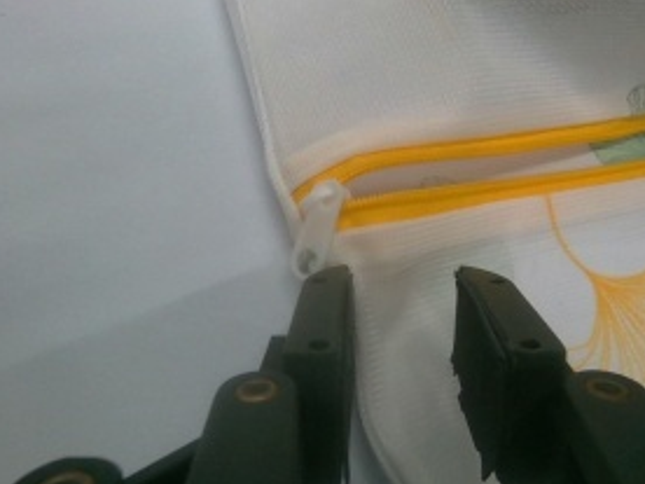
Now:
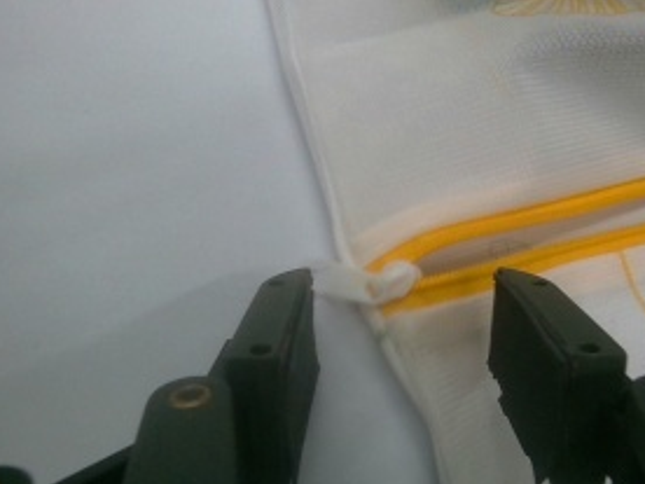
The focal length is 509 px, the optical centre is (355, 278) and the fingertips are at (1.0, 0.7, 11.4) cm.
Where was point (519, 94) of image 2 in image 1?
[459, 25]
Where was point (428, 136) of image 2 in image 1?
[366, 68]
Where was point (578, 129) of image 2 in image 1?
[514, 73]
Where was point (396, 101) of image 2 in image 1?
[336, 31]
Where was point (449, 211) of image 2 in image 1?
[382, 143]
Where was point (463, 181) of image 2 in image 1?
[398, 114]
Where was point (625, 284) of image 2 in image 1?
[548, 226]
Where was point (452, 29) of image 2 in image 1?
out of view
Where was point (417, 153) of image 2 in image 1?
[354, 83]
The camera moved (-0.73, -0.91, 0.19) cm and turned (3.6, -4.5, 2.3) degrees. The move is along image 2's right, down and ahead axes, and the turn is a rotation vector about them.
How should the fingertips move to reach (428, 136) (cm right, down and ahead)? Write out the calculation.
In image 1: (366, 68)
Lens distortion: small
Corrected for the turn = (366, 68) rotated by (-3.6, 4.5, -2.3) degrees = (398, 103)
Shift in y = 103 - 136 = -33 px
Pixels from centre = 103 - 278 = -175 px
Depth = (focal length * move down - pixels from centre * move ahead) / shift = (509 * (-0.91) - (-175) * 0.19) / (-33) = (-463.19 - (-33.25)) / (-33) = -429.94 / (-33) = 13.0 cm
Right of the camera = (x - centre x) * depth / focal length = (428 - 355) * 13.0 / 509 = 1.9 cm
Down from the camera = (y - centre y) * depth / focal length = (136 - 278) * 13.0 / 509 = -3.6 cm
From the fingertips = (right, down, depth) - fingertips = (1.9, -3.6, 13.0) - (1.0, 0.7, 11.4) = (0.9, -4.3, 1.6) cm
If I closed now, would that point be between the fingertips? no
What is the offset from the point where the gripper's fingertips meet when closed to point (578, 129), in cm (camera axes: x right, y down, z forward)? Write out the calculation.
In image 1: (514, 73)
Lens distortion: small
Corrected for the turn = (514, 73) rotated by (-3.6, 4.5, -2.3) degrees = (547, 97)
Shift in y = 97 - 129 = -32 px
Pixels from centre = 97 - 278 = -181 px
Depth = (focal length * move down - pixels from centre * move ahead) / shift = (509 * (-0.91) - (-181) * 0.19) / (-32) = (-463.19 - (-34.39)) / (-32) = -428.8 / (-32) = 13.4 cm
Right of the camera = (x - centre x) * depth / focal length = (578 - 355) * 13.4 / 509 = 5.9 cm
Down from the camera = (y - centre y) * depth / focal length = (129 - 278) * 13.4 / 509 = -3.9 cm
From the fingertips = (right, down, depth) - fingertips = (5.9, -3.9, 13.4) - (1.0, 0.7, 11.4) = (4.9, -4.6, 2.0) cm
If I closed now, would that point be between the fingertips? no
